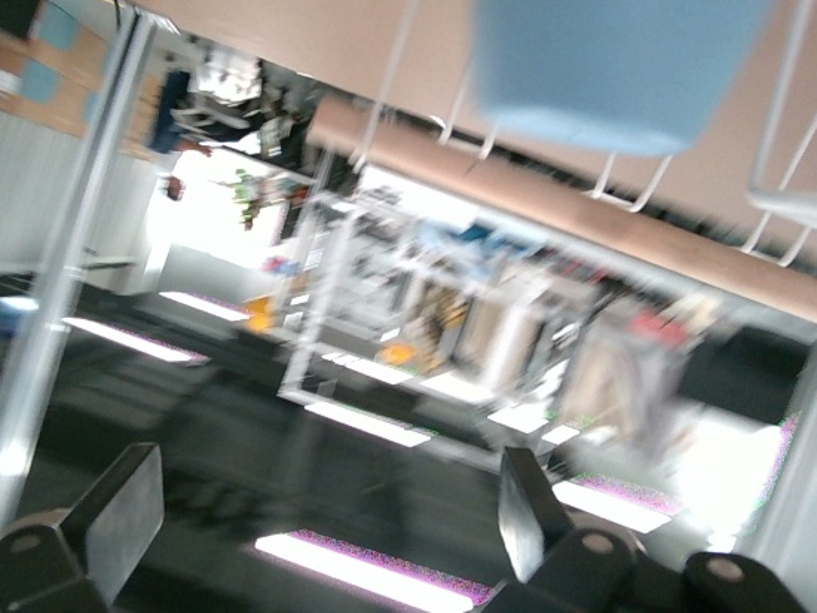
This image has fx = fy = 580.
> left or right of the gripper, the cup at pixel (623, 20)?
right
